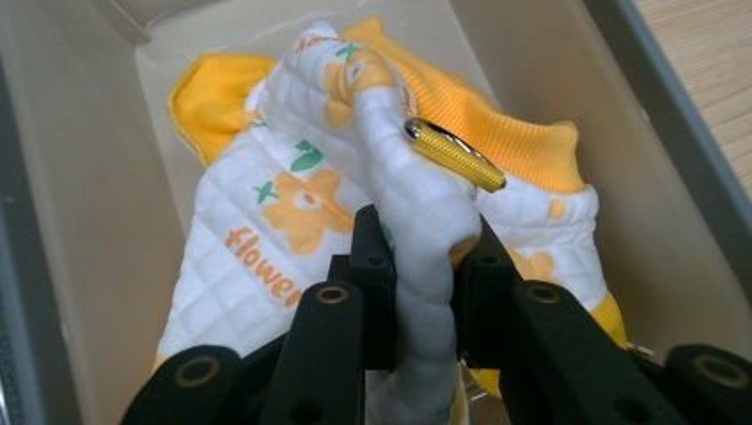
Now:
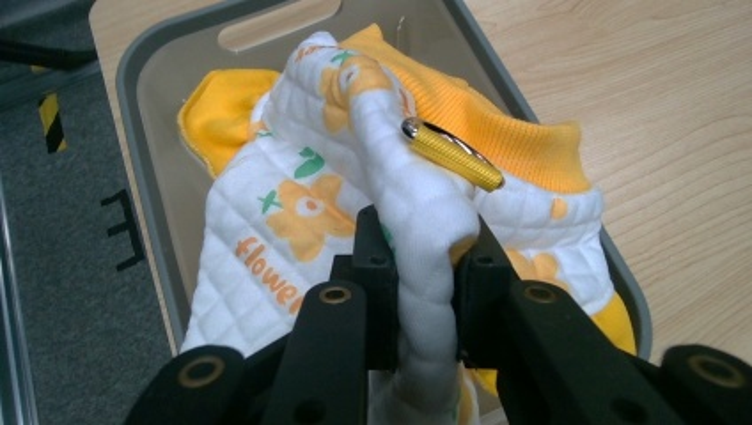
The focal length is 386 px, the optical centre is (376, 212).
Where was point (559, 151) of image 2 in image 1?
moved
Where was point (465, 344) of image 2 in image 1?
on the gripper
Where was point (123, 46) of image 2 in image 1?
out of view
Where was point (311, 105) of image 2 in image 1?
moved
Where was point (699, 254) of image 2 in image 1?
out of view
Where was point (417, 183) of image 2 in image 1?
moved
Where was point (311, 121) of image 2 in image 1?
moved
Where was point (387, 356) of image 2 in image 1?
on the gripper
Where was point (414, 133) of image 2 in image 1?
moved
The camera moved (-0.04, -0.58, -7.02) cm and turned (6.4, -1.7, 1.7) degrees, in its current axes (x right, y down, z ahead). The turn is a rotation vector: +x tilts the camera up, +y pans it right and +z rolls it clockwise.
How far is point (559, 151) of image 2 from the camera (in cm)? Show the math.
Match in image 1: it moved, so can't triangulate
Depth ~ 11.3 cm
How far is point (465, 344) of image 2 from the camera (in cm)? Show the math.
Match in image 1: it moves with the camera, so can't triangulate
Depth ~ 8.0 cm
